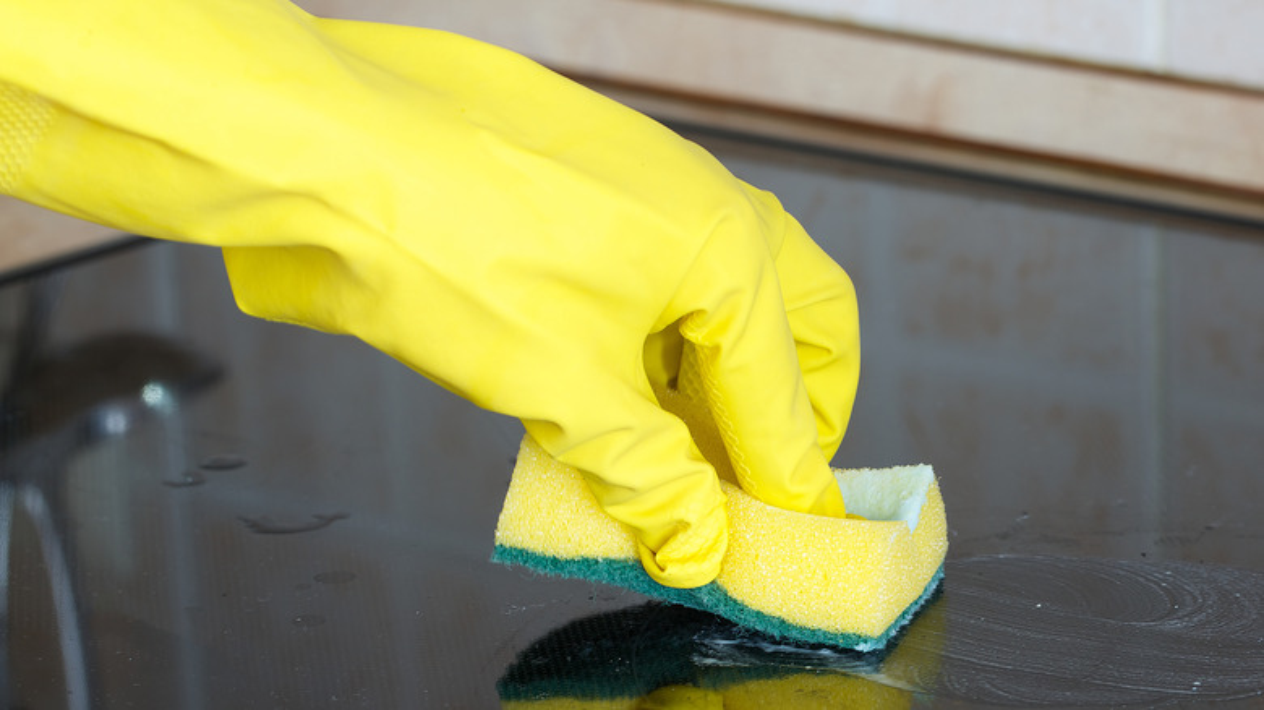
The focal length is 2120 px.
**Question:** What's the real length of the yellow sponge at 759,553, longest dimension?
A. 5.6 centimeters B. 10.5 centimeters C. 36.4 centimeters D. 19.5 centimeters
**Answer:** B. 10.5 centimeters

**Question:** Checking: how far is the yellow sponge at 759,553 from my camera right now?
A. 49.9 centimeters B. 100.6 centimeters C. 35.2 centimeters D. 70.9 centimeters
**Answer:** A. 49.9 centimeters

